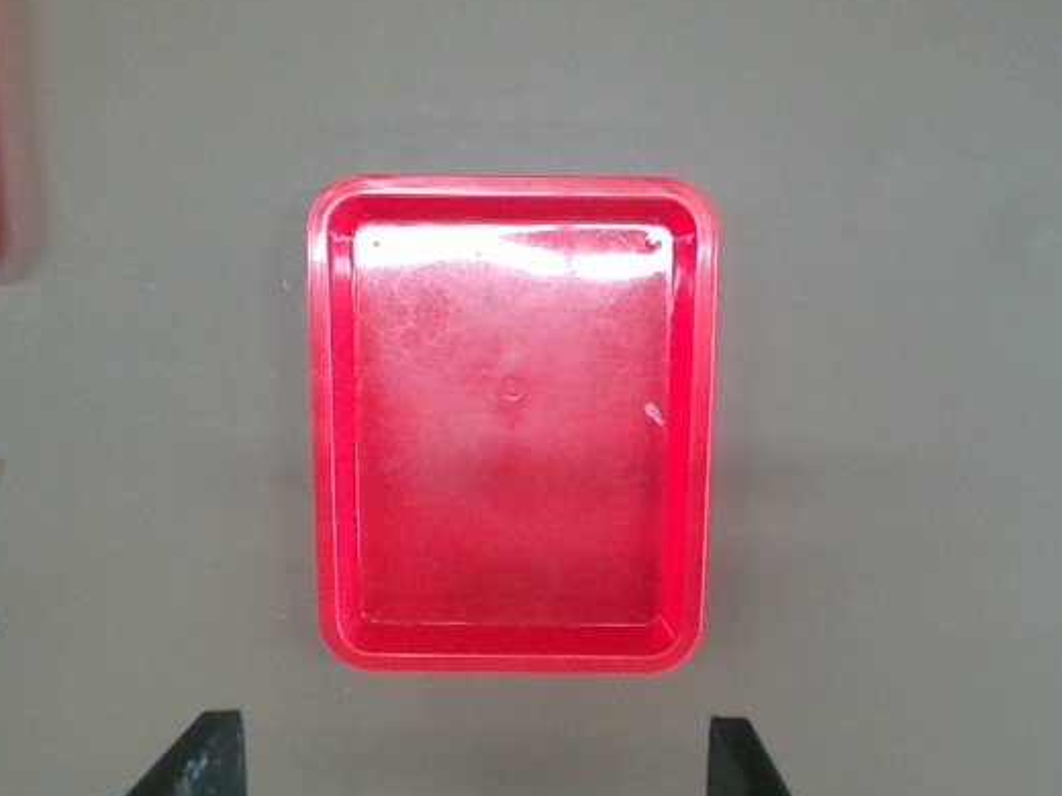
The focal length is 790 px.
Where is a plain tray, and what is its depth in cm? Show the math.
Position in the image: (513, 425)
Edge pixels: (512, 178), (512, 672)
Span in pixels = 672 − 178 = 494 px
True span ≈ 33.1 cm
Depth = focal length × true span / span in pixels = 790 × 33.1 / 494 = 52.9 cm
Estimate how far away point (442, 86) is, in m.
0.522
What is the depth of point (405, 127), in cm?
52.6
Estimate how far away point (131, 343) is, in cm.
54.9
